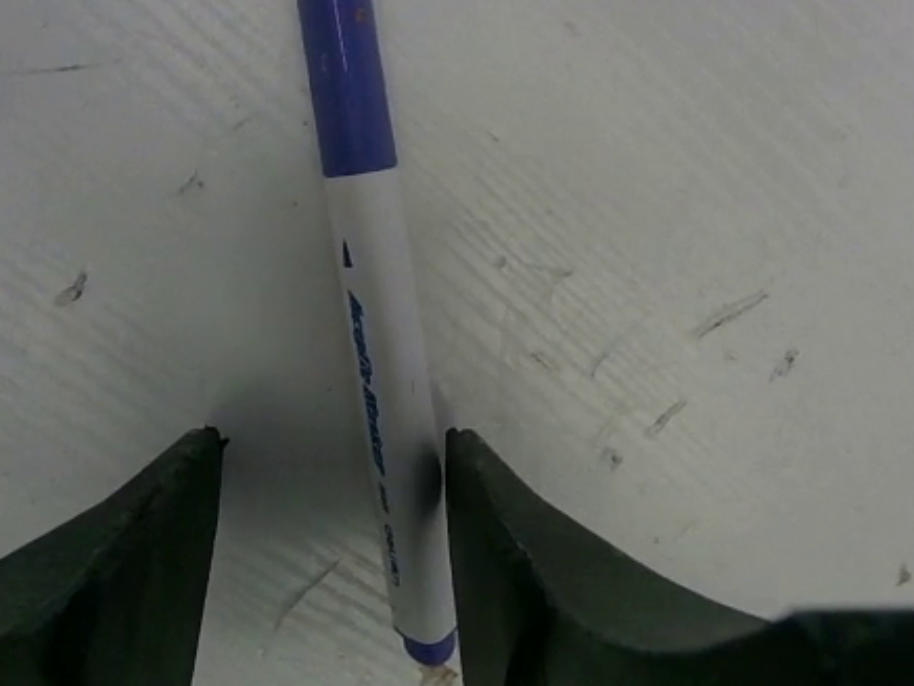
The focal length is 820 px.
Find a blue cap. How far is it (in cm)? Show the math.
Position in the image: (356, 136)
Edge pixels: (311, 84), (381, 73)
Size in the image = √((381 - 311)² + (84 - 73)²) = 71 px
Physical size ≈ 1.2 cm
Distance = focal length × physical size / size in the image = 820 × 1.2 / 71 = 13.9 cm
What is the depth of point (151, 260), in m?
0.143
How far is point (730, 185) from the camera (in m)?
0.148
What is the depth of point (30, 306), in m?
0.143
